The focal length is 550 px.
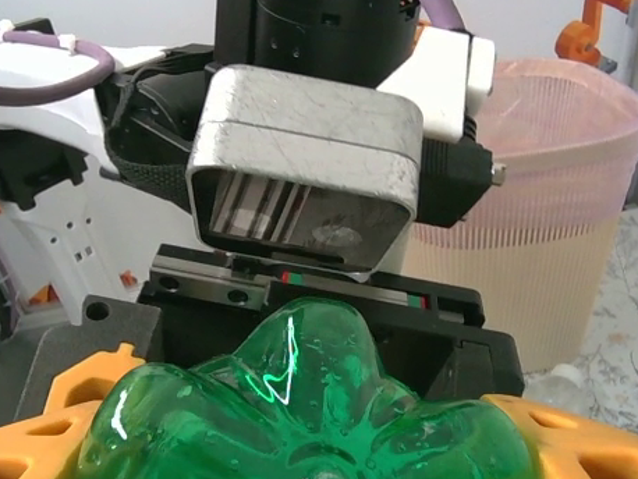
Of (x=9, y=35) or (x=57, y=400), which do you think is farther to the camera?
(x=9, y=35)

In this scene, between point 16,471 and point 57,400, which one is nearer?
point 16,471

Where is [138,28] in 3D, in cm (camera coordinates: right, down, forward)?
(-23.4, -27.4, 69.4)

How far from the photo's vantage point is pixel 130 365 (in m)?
0.124

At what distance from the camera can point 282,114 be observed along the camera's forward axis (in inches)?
3.95

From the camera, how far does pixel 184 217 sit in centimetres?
84.9

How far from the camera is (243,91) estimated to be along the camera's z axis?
0.102 metres

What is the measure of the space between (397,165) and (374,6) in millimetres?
84

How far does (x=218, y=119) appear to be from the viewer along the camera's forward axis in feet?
0.332

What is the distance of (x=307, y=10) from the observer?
16.3 cm

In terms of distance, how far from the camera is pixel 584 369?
647 mm

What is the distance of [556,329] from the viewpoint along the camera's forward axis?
0.610 meters

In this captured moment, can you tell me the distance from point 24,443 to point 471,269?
1.700ft

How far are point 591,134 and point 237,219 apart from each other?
593mm

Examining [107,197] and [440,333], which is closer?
[440,333]

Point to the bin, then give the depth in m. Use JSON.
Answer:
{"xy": [559, 216], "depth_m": 0.514}

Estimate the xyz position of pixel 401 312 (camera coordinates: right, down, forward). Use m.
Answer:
(0.022, 0.020, 0.151)
